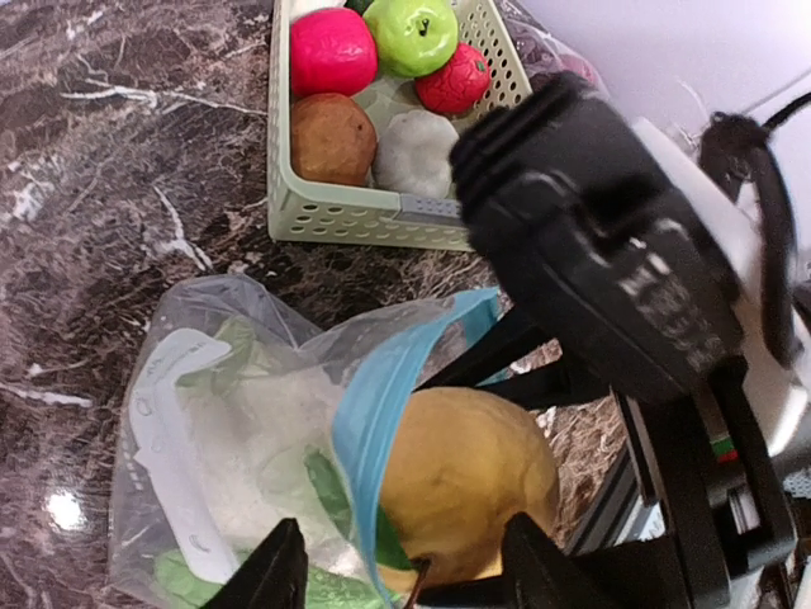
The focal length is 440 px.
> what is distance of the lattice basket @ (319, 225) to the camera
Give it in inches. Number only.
10.3
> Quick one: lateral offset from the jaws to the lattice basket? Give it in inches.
left by 1.9
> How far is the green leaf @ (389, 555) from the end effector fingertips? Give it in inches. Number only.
1.0
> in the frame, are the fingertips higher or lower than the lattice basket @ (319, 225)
lower
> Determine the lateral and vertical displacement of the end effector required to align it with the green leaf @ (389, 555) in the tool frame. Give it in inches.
left by 0.2 and down by 0.9
